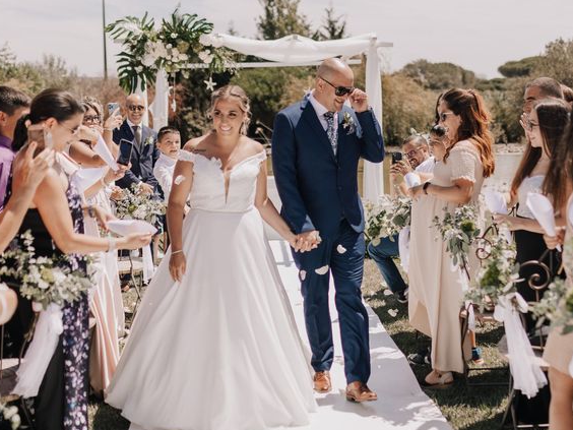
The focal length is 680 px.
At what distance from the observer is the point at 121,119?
6.21m

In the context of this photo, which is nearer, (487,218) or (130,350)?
(130,350)

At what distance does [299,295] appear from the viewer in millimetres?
8300

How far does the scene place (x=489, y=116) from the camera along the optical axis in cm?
519

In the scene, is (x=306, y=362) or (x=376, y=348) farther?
(x=376, y=348)

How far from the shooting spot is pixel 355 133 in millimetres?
4804

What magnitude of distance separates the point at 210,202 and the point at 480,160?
2016mm

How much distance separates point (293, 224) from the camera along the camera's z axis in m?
4.69

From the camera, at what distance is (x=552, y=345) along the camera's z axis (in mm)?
3035

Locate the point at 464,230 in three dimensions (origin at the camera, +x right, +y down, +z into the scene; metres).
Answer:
(1.25, 0.11, 4.76)

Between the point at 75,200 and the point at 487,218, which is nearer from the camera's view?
the point at 75,200

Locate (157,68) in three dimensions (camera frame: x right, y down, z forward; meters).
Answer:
(-1.69, -1.92, 8.91)

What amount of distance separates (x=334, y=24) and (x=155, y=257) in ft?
176

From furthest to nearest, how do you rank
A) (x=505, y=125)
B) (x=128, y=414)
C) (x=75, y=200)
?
(x=505, y=125), (x=128, y=414), (x=75, y=200)

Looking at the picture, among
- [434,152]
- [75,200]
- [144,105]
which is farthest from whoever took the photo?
[144,105]

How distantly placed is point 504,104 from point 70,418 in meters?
38.8

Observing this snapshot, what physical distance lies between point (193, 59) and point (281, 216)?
215 inches

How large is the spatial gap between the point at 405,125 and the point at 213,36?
28.1m

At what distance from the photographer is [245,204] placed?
4448 mm

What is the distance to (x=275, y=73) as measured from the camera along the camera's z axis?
41605 millimetres

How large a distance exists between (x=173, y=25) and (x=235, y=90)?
16.1 ft

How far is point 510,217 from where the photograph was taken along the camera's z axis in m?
4.19

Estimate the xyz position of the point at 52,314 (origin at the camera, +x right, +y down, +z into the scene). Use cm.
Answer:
(-115, 49, 332)
